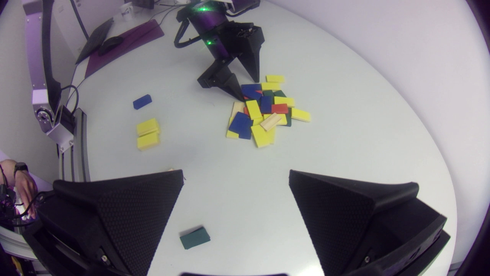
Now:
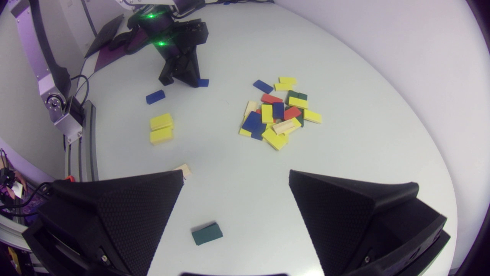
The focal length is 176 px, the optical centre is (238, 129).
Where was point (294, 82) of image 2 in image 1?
[282, 80]
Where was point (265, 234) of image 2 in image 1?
[254, 237]
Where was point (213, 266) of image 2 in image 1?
[203, 269]
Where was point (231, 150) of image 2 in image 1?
[218, 153]
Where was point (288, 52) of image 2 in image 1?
[276, 50]
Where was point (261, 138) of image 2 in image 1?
[249, 137]
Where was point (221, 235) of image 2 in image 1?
[208, 239]
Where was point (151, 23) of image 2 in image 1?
moved
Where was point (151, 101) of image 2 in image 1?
[138, 106]
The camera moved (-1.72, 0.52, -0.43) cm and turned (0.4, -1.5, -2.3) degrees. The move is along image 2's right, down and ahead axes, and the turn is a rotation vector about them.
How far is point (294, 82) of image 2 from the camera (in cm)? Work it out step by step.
Same point in image 1: (282, 80)
Lens distortion: small
Without the rotation = (282, 80) rotated by (-0.4, 1.5, 2.3) degrees = (289, 83)
Parallax in x = 289 − 294 = -5 px, too small to triangulate
Depth ≈ 39.0 cm
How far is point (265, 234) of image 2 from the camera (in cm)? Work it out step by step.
Same point in image 1: (254, 237)
Lens distortion: too large to triangulate
Depth ≈ 22.6 cm
